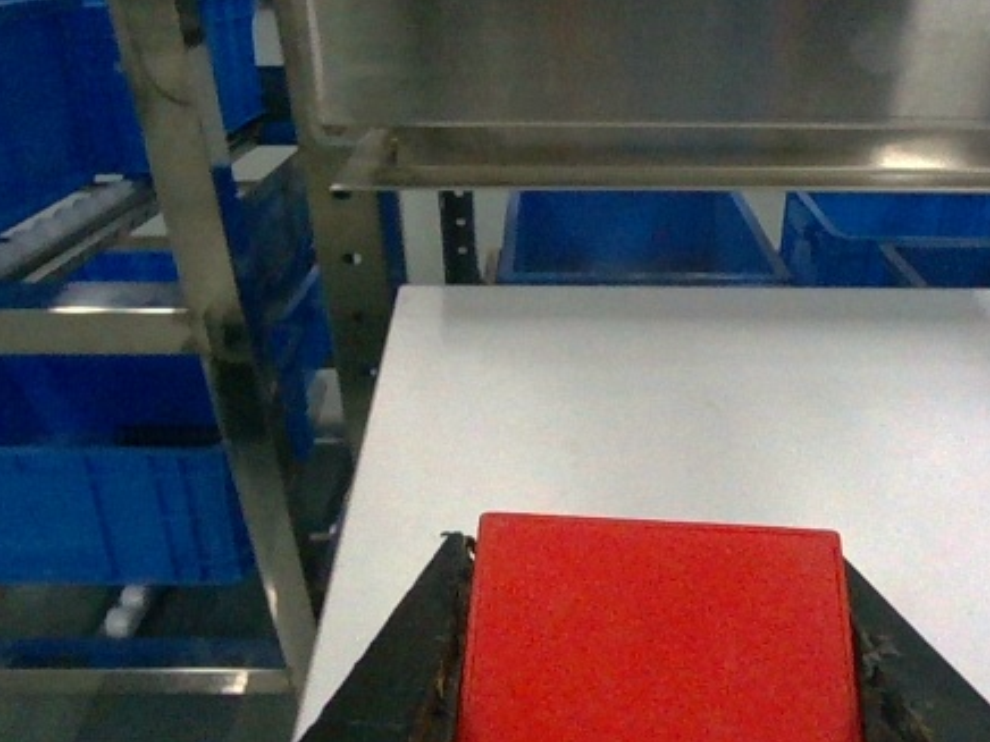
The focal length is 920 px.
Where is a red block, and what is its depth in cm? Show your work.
Location: (652, 711)
Edge pixels: (462, 701), (857, 701)
Apparent size = 857 - 462 = 395 px
Actual size ~ 3.4 cm
Distance = focal length * actual size / apparent size = 920 * 3.4 / 395 = 7.9 cm
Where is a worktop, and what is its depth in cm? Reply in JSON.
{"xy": [988, 439], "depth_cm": 43.1}
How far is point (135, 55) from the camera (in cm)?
52.2
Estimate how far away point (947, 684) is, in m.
0.07
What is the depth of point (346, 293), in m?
0.65
